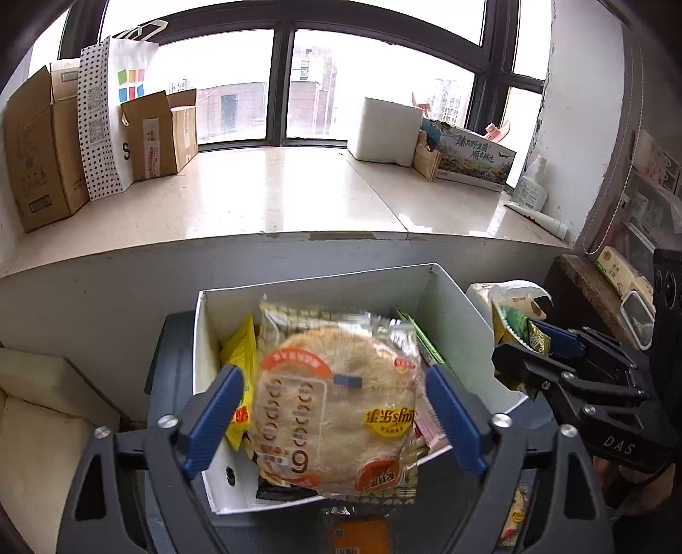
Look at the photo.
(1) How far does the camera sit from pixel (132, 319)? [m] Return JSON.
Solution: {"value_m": 0.342}
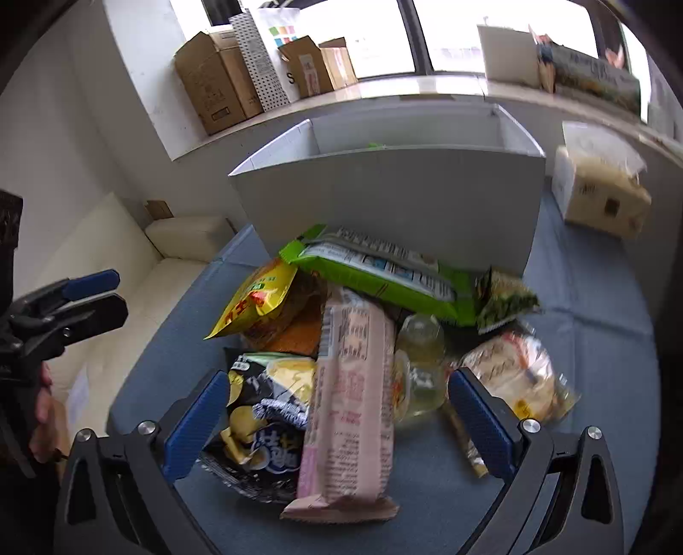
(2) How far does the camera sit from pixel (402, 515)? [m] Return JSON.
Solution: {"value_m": 0.116}
